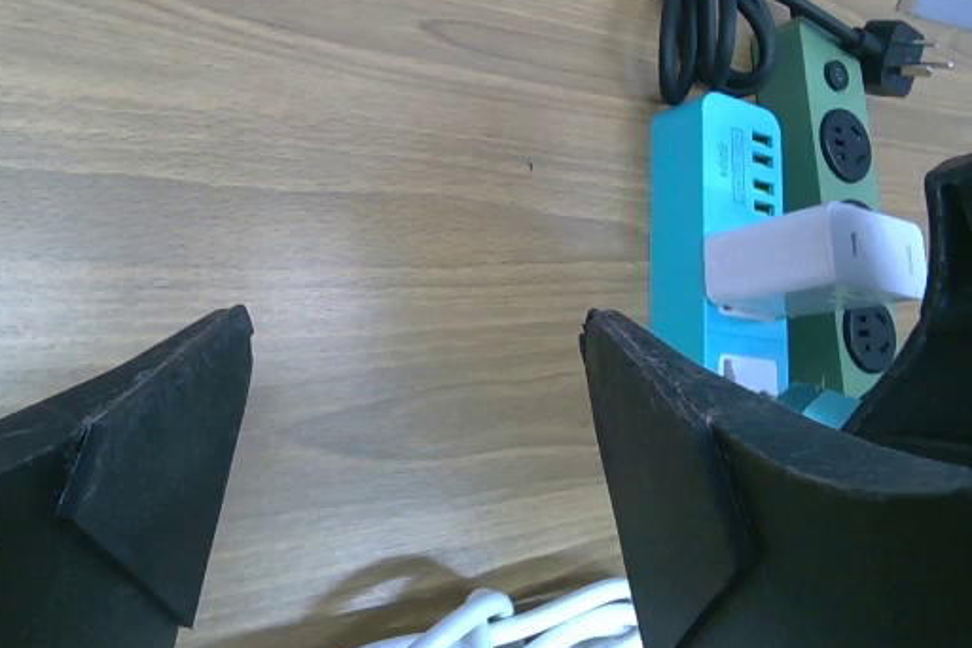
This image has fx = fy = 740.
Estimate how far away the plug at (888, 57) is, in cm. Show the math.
Physical size ≈ 3.7 cm
Edges: (862, 74), (923, 36)
Apparent size = √((923 - 862)² + (74 - 36)²) = 72 px
Distance = focal length × physical size / apparent size = 740 × 3.7 / 72 = 38.0 cm
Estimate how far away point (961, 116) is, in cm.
46.5
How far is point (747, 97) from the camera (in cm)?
36.2
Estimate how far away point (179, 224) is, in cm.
22.8
